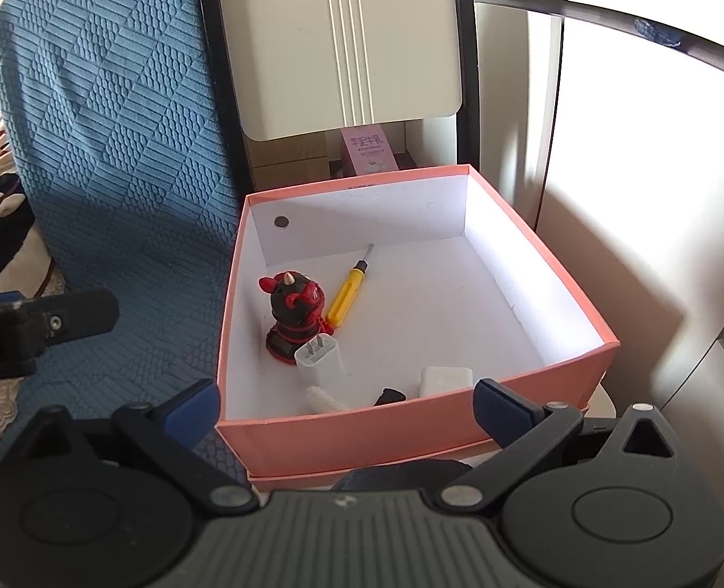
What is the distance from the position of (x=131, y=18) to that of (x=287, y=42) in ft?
0.688

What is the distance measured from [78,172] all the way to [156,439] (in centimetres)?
56.2

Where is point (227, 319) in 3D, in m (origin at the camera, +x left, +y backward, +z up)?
(0.111, -0.314, -0.021)

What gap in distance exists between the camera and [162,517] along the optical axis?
0.046 meters

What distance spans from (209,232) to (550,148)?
0.519 metres

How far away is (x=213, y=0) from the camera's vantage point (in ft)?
1.117

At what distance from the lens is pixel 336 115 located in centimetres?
46.7

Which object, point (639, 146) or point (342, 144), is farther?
point (342, 144)

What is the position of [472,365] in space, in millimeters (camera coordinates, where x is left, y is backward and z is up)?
(-117, -400, -76)

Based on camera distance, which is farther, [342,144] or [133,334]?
[342,144]

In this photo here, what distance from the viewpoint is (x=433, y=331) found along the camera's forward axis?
442 millimetres

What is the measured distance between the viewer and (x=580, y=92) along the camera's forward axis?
401 millimetres

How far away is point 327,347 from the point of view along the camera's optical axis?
0.379 m

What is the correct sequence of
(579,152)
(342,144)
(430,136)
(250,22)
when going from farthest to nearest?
(342,144) → (430,136) → (579,152) → (250,22)

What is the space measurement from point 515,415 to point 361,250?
0.475m

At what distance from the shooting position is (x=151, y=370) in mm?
421

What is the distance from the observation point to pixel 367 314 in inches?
18.41

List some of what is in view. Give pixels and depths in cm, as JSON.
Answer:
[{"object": "pink carton", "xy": [367, 148], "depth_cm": 136.3}, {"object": "white plug adapter", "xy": [318, 359], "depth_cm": 37.2}, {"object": "dark rail", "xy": [606, 18], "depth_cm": 30.4}, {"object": "pink box", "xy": [447, 421], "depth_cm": 26.0}, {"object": "yellow screwdriver", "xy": [348, 290], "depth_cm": 48.3}, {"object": "white block", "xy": [445, 380], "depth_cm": 35.7}]
